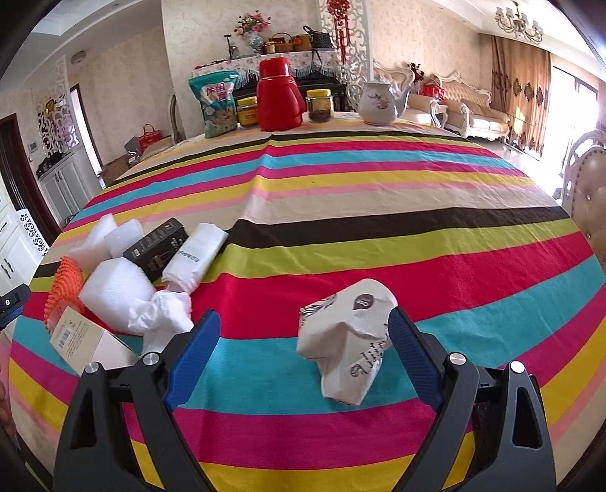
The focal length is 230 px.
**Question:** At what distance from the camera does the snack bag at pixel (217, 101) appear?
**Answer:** About 24.1 in.

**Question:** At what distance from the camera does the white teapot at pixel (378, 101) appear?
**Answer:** About 22.0 in.

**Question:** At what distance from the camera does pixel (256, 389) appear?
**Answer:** About 5.8 in.

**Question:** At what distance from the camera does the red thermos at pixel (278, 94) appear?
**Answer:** About 22.1 in.

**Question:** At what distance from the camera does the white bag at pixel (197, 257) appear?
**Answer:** About 8.9 in.

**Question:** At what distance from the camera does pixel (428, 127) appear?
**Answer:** About 24.5 in.

